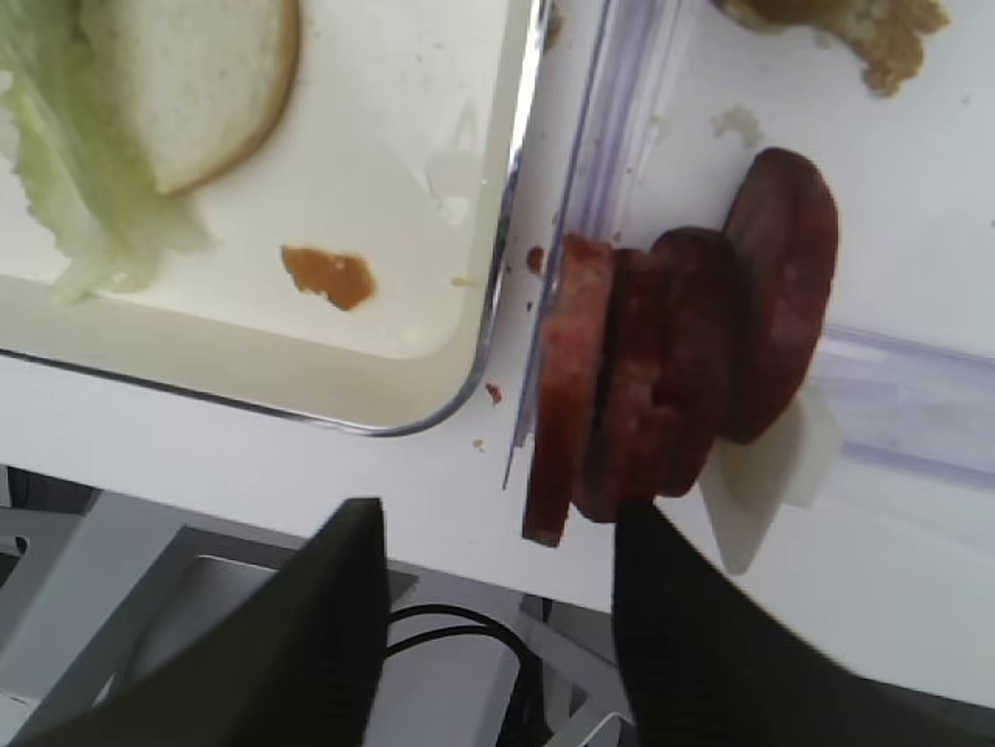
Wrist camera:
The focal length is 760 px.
[request] Should the end effector go left or right so it's aligned with the lettuce leaf seen at 87,182? Answer in JSON.
[reply] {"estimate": "left"}
[request] I'd like to know the vertical offset, gripper frame, from my fingers' line to the lettuce leaf seen at 87,182. [inches] Answer in JSON. Use signs: + is up.
[reply] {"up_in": 1.8}
[request] Distance the end effector must still advance to draw even with the lettuce leaf seen at 87,182? [inches] Answer in JSON.
[reply] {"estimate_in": 3.1}
